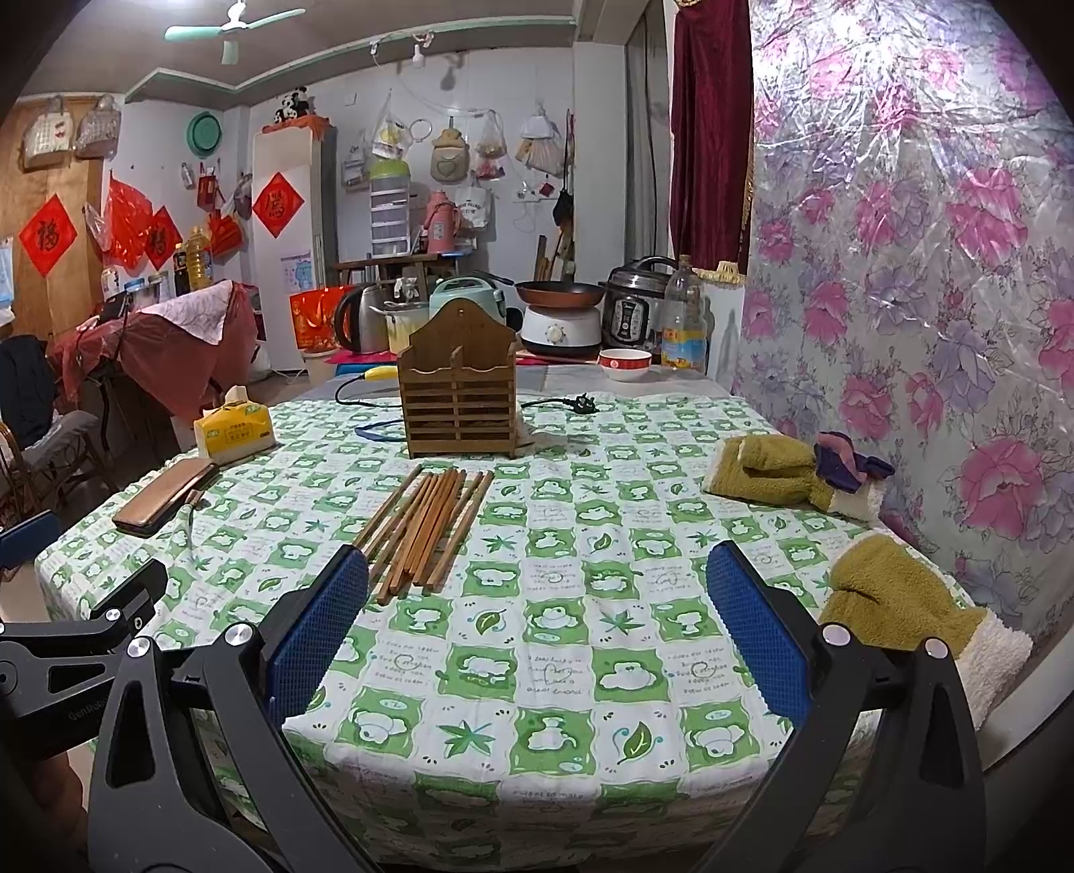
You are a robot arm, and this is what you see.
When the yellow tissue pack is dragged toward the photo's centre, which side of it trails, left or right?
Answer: left
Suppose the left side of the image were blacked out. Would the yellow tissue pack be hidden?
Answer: yes
